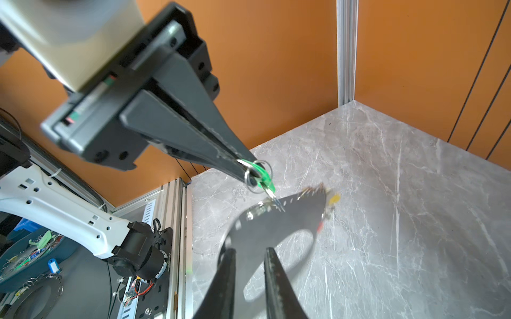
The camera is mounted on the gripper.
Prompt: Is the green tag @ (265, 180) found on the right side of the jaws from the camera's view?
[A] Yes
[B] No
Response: [A] Yes

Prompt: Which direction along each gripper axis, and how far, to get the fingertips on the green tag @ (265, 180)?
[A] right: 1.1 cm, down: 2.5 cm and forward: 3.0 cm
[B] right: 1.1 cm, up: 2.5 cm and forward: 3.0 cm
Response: [B] right: 1.1 cm, up: 2.5 cm and forward: 3.0 cm

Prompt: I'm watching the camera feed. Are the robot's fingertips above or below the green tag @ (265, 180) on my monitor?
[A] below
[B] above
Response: [A] below

